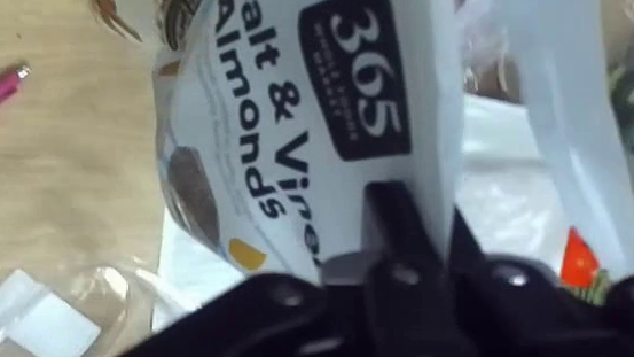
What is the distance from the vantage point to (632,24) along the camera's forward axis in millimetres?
946

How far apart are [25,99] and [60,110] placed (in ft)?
0.090

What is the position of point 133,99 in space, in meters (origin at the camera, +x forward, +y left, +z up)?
(0.642, 0.143, 0.062)

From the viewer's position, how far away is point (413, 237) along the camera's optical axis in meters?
0.145

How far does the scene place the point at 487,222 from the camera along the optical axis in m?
0.757

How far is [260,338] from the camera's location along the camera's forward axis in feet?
0.363

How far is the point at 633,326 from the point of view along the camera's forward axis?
0.393 ft

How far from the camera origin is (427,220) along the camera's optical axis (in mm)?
151

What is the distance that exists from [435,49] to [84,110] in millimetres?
516

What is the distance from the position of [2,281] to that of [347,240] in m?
0.510

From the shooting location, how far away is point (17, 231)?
621 mm

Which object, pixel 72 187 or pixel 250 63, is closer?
pixel 250 63

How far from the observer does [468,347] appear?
0.103 meters

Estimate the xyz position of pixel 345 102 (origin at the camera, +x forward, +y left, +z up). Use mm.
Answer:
(167, -5, 15)

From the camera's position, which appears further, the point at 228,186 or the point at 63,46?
the point at 63,46

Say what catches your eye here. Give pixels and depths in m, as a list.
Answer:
- white slip [54, 330]: 0.663 m

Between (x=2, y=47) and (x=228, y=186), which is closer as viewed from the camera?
(x=228, y=186)

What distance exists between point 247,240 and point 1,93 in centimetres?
40.7
